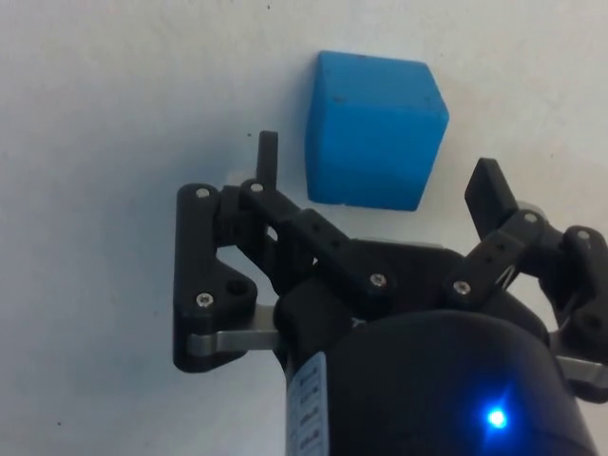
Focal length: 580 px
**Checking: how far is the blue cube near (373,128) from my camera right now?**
9.1 in.

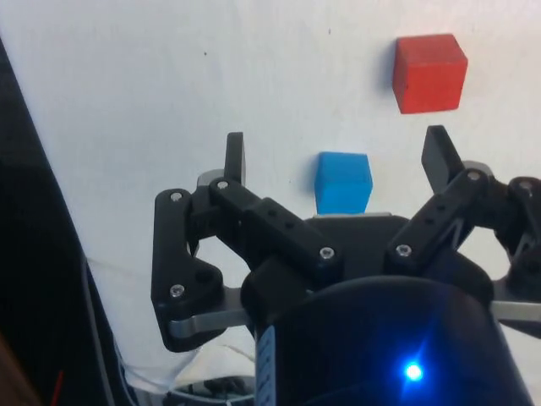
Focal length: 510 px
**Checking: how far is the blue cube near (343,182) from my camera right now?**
20.4 in.

